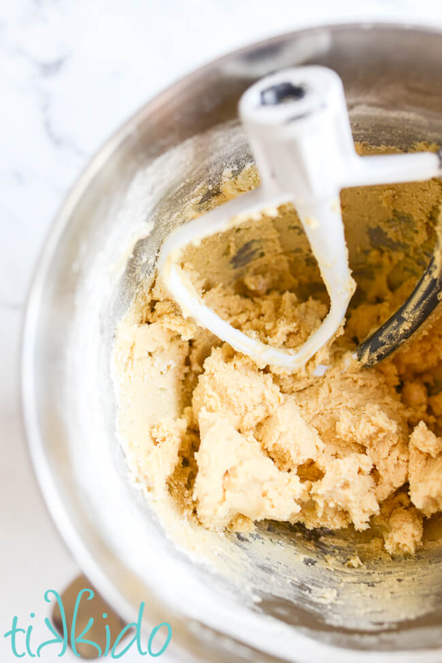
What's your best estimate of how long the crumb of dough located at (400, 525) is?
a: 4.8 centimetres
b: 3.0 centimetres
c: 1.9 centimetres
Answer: b
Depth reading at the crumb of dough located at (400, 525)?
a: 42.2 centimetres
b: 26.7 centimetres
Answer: a
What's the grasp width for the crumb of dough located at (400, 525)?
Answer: 2.0 centimetres
